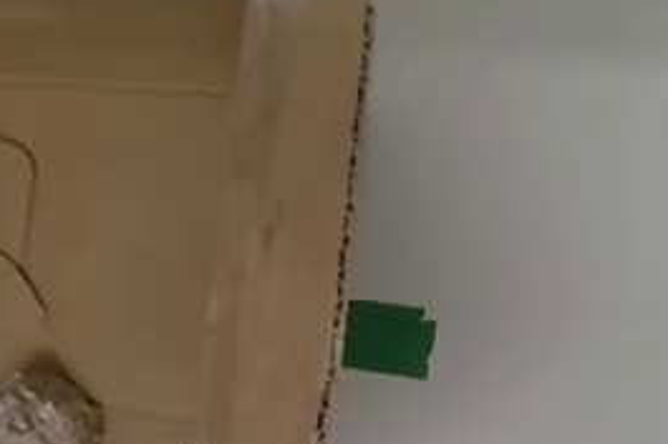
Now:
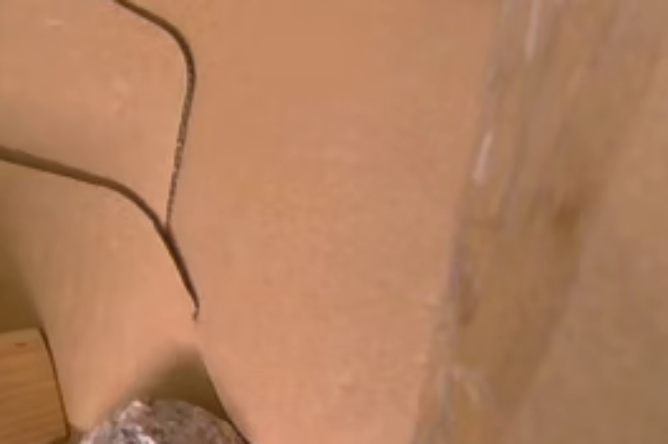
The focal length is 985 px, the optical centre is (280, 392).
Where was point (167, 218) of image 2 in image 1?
[22, 261]
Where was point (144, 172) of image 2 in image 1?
[3, 234]
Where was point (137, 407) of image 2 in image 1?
[17, 376]
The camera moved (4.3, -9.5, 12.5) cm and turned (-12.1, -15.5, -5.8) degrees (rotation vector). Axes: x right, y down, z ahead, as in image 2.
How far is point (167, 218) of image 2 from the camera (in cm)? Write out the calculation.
Match in image 1: (22, 261)
Lens distortion: small
With the camera's turn undone = (22, 261) rotated by (12.1, 15.5, 5.8) degrees = (314, 34)
Parallax in y = 34 - 218 = -184 px
Pixels from centre = 34 - 392 = -358 px
Depth = (focal length * move down - pixels from centre * move ahead) / parallax = (985 * (-9.5) - (-358) * 12.5) / (-184) = (-9357.5 - (-4475)) / (-184) = -4882.5 / (-184) = 26.5 cm
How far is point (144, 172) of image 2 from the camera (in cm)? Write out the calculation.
Match in image 1: (3, 234)
Lens distortion: small
With the camera's turn undone = (3, 234) rotated by (12.1, 15.5, 5.8) degrees = (297, 4)
Parallax in y = 4 - 172 = -168 px
Pixels from centre = 4 - 392 = -388 px
Depth = (focal length * move down - pixels from centre * move ahead) / parallax = (985 * (-9.5) - (-388) * 12.5) / (-168) = (-9357.5 - (-4850)) / (-168) = -4507.5 / (-168) = 26.8 cm
